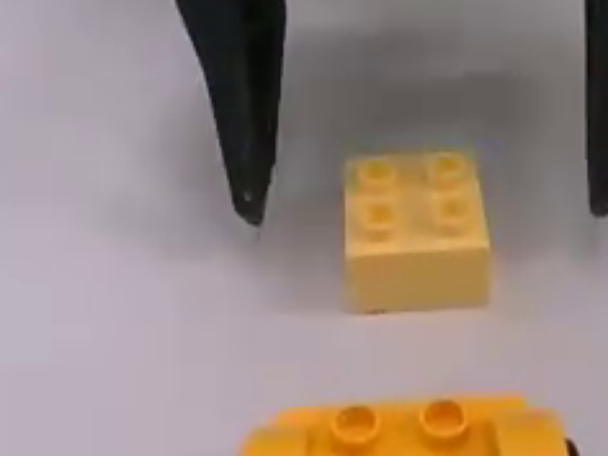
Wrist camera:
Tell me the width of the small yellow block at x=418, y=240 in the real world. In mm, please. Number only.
32
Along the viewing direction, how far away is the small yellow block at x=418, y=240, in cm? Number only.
22.4
